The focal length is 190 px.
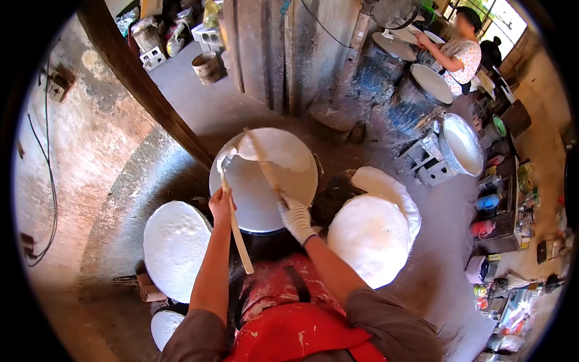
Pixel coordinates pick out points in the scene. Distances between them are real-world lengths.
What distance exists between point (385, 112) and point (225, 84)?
1.742 meters

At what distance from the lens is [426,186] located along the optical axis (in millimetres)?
1499

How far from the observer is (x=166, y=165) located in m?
0.628

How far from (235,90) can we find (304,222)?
1.860 meters

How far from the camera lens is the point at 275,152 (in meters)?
0.635

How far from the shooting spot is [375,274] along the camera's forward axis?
624mm

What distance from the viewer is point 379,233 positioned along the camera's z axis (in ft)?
2.228

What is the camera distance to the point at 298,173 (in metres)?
0.629

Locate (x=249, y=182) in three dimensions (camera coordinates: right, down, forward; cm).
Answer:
(-15.4, -1.5, 59.0)

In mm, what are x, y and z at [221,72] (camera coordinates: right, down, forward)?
(-891, -1337, 1731)

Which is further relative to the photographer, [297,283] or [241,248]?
[297,283]

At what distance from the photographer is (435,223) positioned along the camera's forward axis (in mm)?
1377

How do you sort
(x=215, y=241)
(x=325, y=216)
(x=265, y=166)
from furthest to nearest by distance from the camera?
1. (x=325, y=216)
2. (x=265, y=166)
3. (x=215, y=241)

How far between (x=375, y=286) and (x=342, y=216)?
14.33 inches

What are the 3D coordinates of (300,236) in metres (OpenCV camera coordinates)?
(0.008, 0.128, 0.472)

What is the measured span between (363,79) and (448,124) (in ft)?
2.725

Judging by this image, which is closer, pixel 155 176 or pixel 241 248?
pixel 241 248

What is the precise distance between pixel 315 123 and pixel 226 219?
4.110 feet

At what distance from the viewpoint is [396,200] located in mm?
814

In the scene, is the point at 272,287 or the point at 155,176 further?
the point at 155,176

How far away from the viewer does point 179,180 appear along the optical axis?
30.69 inches

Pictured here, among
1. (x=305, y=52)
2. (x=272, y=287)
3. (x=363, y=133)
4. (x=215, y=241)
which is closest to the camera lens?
(x=215, y=241)

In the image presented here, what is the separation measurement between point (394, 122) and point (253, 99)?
4.394 ft
